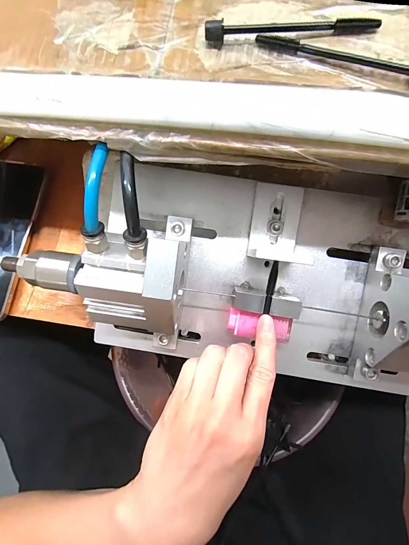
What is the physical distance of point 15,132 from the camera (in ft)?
0.59

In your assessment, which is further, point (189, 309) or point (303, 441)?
point (303, 441)

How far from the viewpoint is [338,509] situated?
0.35 m

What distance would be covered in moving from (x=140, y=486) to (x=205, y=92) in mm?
233

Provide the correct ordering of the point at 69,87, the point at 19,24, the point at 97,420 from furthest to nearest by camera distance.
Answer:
the point at 97,420, the point at 19,24, the point at 69,87

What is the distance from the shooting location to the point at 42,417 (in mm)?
349

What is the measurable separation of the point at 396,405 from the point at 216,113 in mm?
472

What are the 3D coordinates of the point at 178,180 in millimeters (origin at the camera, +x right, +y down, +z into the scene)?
(-22, -78, 251)

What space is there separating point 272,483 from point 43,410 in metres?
0.30

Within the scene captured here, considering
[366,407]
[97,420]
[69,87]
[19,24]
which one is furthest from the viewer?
[366,407]

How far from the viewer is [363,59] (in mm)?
169

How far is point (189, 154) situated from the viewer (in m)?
0.18

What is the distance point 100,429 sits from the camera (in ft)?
1.22

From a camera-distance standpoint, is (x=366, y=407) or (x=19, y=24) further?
(x=366, y=407)

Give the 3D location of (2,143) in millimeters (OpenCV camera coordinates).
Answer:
(-224, -143, 329)

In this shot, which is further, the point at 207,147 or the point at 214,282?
the point at 214,282

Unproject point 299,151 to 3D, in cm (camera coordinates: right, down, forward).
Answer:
(5.2, -6.6, 16.2)

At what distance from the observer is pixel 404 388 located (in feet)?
0.82

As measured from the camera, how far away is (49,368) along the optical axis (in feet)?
1.19

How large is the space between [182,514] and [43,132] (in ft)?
0.77

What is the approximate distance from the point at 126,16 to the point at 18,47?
72 mm

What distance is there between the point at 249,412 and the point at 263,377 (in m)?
0.03

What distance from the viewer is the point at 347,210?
0.24m
